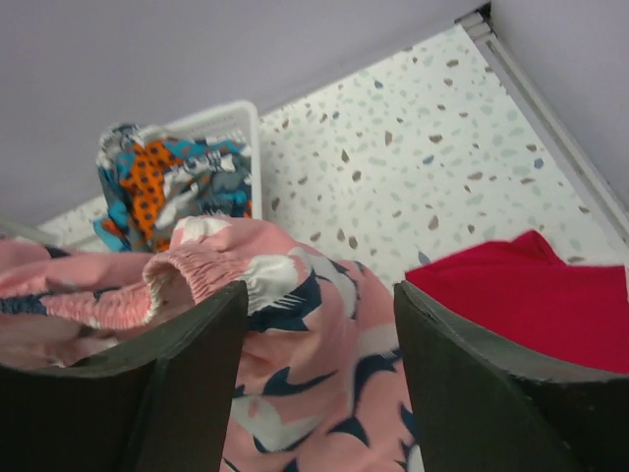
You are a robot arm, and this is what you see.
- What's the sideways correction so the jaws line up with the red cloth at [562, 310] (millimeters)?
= 270 to the right
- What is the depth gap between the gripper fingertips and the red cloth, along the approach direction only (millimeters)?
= 134
